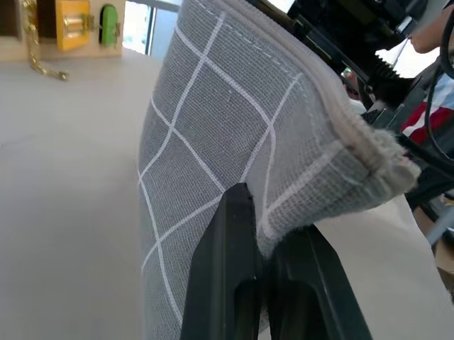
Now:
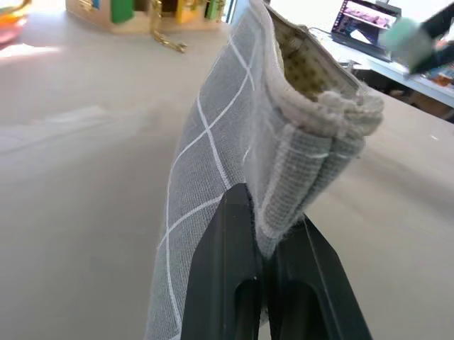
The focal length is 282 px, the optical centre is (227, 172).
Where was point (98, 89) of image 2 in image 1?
out of view
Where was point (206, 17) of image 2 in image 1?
[101, 43]
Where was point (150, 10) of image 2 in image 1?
[23, 37]
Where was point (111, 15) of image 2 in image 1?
out of view
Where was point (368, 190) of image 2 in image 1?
hidden
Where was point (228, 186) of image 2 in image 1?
moved
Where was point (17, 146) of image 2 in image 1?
out of view
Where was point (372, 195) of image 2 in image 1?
hidden
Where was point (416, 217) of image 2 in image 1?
hidden
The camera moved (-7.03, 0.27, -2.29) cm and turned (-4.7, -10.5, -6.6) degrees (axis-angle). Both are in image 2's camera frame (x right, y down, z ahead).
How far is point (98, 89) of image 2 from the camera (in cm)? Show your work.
Match in image 1: out of view, so can't triangulate
Estimated depth ≈ 28.4 cm
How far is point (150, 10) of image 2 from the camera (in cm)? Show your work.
Match in image 1: (23, 37)
Lens distortion: too large to triangulate
Estimated depth ≈ 46.2 cm
